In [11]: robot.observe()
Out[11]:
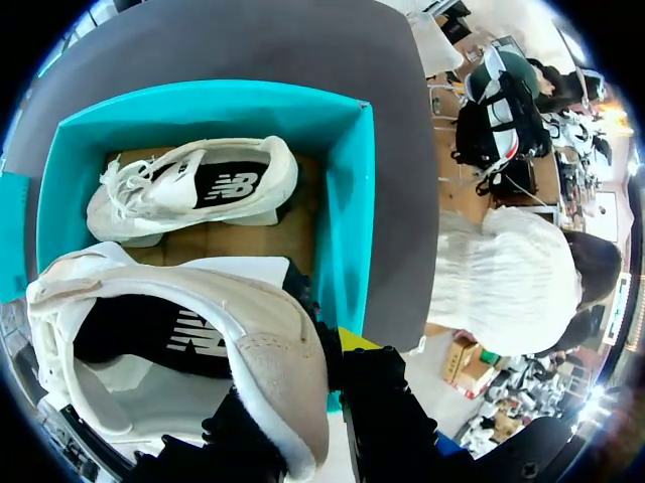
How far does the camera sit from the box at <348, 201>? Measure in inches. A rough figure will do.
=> 8
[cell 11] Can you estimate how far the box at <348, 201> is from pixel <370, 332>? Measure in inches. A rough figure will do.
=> 9
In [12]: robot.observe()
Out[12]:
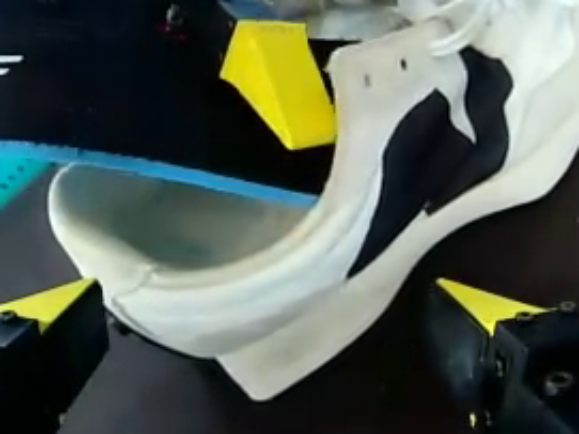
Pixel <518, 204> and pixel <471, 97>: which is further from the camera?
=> pixel <518, 204>
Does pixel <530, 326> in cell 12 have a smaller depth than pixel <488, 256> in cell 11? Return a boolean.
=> True
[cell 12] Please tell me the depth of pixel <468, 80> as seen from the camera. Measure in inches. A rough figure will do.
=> 6
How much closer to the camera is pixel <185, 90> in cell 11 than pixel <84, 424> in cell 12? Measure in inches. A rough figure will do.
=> 4
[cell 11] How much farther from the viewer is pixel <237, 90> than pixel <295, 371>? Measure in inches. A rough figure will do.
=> 3
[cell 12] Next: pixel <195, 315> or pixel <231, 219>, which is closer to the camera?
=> pixel <195, 315>
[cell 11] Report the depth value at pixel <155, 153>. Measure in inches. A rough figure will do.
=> 8
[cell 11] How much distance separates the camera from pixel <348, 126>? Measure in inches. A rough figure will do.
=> 7
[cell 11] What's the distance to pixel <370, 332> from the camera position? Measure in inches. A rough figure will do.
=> 13
